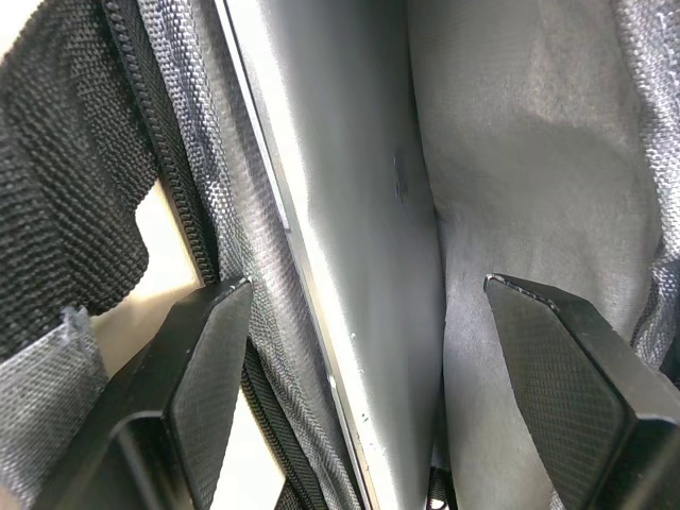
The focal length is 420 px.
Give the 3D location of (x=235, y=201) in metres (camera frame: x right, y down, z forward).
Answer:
(-0.024, -0.012, 0.096)

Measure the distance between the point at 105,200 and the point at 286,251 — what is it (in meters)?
0.045

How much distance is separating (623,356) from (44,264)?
0.092 metres

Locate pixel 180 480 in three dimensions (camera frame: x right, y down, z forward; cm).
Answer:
(-2.5, 3.6, 6.6)

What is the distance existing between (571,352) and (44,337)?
0.278 ft

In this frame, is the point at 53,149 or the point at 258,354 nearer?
the point at 53,149

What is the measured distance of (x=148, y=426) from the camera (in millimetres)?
61

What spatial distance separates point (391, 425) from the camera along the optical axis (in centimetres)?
17.5

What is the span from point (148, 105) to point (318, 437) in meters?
0.115

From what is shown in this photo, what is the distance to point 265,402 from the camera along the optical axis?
0.135 metres

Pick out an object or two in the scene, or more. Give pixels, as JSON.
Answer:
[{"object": "thin silver aluminium laptop", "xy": [351, 245]}]

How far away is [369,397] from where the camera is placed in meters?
0.153

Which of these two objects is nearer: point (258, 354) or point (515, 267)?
point (258, 354)

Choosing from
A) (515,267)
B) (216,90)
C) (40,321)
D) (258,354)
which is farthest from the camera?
(515,267)

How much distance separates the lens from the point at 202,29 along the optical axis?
0.082 metres

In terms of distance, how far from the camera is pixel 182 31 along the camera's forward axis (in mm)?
80

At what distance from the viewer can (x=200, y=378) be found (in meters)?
0.072

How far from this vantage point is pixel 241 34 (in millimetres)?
86
